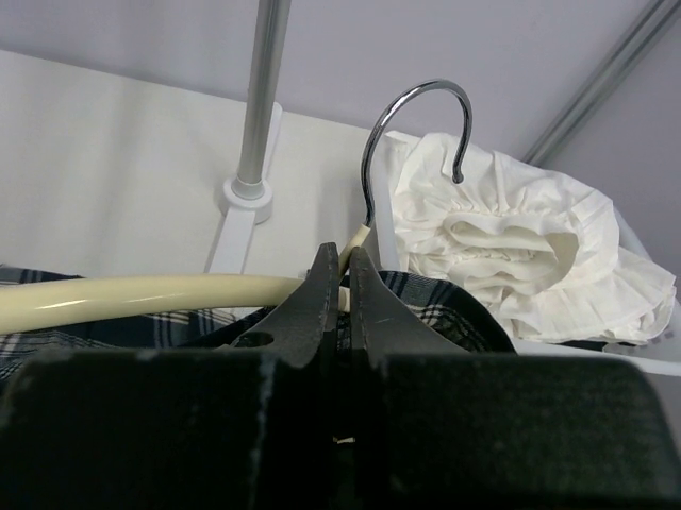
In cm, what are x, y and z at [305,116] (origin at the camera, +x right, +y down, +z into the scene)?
(-2.7, -15.4, 58.8)

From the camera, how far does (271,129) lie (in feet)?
1.73

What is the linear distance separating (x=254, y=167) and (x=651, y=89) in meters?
0.54

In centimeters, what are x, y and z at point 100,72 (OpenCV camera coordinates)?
(-26.2, -18.3, 52.4)

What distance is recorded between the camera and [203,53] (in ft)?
1.76

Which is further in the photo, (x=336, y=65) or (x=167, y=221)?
(x=336, y=65)

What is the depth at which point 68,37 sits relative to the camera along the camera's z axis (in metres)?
0.52

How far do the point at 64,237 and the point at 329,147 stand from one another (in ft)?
1.03

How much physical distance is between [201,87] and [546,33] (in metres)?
0.46

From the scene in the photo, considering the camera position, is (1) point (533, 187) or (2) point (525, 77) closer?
(1) point (533, 187)

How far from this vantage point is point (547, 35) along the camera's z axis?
0.58 m

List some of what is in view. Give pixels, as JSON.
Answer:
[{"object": "hanger", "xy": [128, 294]}]

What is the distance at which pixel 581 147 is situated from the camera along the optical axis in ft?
2.20

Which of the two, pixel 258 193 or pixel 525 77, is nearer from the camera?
pixel 258 193

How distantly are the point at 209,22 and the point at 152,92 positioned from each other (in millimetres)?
105

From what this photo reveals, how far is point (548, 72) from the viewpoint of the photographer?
62.7 cm

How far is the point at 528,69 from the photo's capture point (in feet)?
2.02

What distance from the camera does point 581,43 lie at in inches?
23.58
